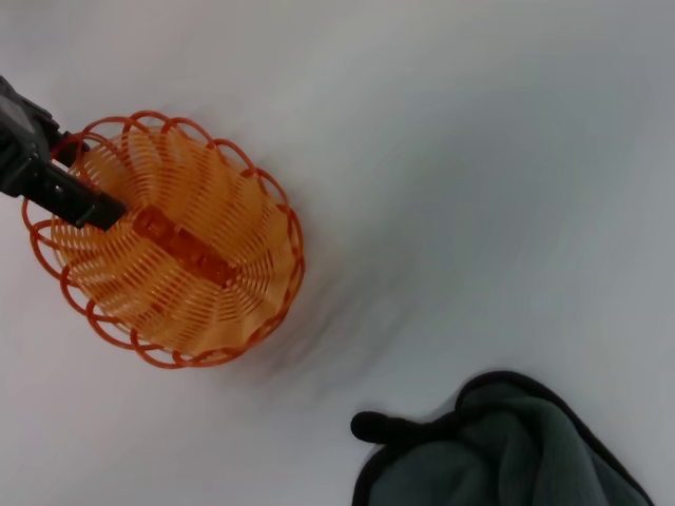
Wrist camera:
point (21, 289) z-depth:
36.8 centimetres.
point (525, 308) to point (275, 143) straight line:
15.6 centimetres.
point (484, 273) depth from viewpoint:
32.8 centimetres.
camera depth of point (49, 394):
35.1 centimetres.
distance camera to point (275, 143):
35.6 centimetres.
